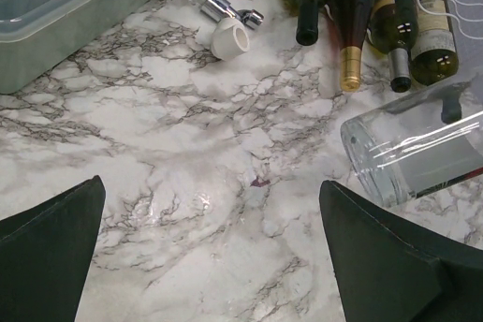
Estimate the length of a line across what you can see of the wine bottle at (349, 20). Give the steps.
Real size ~ 5.2 cm
Opposite edges: (333, 19), (367, 23)
Size in the image = sqrt((367 - 333)**2 + (23 - 19)**2) = 34 px
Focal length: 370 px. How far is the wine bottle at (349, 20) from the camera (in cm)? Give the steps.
Distance from the camera = focal length * real size / size in the image = 370 * 5.2 / 34 = 56.6 cm
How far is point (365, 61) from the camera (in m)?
0.620
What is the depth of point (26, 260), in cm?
9.2
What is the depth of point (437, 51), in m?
0.608
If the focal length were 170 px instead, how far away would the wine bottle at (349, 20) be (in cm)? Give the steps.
Distance from the camera = focal length * real size / size in the image = 170 * 5.2 / 34 = 26.0 cm
